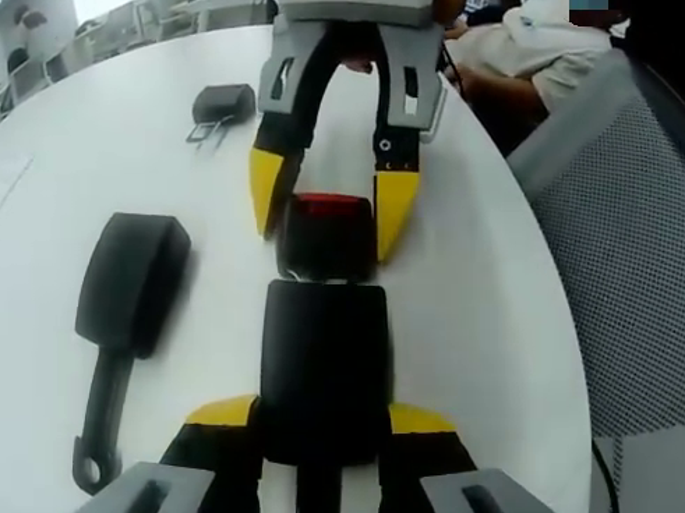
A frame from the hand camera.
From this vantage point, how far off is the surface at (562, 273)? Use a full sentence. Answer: From the look of it, the surface at (562, 273) is 0.197 m from the camera.
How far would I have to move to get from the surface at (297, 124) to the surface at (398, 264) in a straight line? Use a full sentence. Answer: Between the surface at (297, 124) and the surface at (398, 264), the distance is 0.096 m.
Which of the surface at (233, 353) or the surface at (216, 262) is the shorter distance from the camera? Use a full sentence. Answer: In the comparison between the surface at (233, 353) and the surface at (216, 262), the closer to the camera is the surface at (233, 353).
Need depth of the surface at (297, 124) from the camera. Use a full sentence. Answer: The surface at (297, 124) has a depth from the camera of 0.149 m.
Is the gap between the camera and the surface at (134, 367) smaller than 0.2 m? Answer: yes
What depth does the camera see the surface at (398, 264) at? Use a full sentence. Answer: The surface at (398, 264) lies at roughly 0.167 m from the camera.
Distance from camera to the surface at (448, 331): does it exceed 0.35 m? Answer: no
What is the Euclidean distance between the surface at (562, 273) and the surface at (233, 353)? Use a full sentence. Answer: The segment joining the surface at (562, 273) and the surface at (233, 353) has a length of 0.249 m.
